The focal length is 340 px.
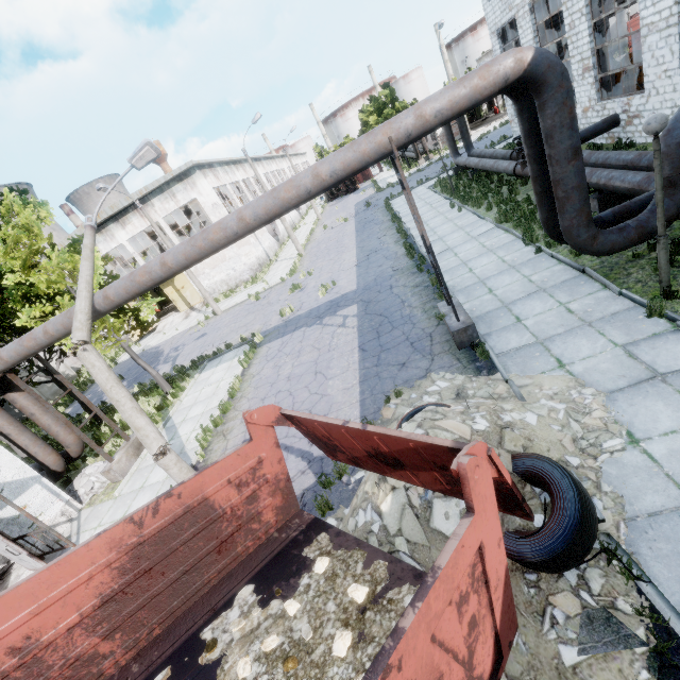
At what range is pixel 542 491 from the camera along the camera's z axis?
15.4 feet

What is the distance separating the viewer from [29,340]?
9.09 meters

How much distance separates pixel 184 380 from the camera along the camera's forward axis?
17.1 m

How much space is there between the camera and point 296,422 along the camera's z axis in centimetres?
480

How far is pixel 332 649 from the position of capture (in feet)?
10.1

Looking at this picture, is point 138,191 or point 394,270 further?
point 138,191

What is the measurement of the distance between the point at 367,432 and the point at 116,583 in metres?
2.95

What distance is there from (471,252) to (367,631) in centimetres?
1277

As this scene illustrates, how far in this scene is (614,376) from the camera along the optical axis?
5.99 meters

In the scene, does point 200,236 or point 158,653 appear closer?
point 158,653

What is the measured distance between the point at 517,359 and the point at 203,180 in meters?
28.1

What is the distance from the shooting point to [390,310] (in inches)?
490

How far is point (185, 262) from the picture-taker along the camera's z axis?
7.91 meters

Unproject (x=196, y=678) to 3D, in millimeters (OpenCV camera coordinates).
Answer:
(-1336, 3140, 3154)

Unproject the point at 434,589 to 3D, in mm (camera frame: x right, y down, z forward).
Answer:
(557, 1477, 2016)

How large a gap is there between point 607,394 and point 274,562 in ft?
19.4

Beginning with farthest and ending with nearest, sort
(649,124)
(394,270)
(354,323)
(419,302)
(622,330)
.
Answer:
(394,270) → (354,323) → (419,302) → (622,330) → (649,124)

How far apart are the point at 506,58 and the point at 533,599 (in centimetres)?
819

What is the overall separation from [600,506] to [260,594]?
4461 millimetres

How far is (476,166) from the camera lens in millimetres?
20531

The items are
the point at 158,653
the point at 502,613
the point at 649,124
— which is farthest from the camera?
the point at 649,124

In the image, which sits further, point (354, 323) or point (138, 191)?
point (138, 191)

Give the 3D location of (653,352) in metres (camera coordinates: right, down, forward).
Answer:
(5.53, 0.22, 5.99)
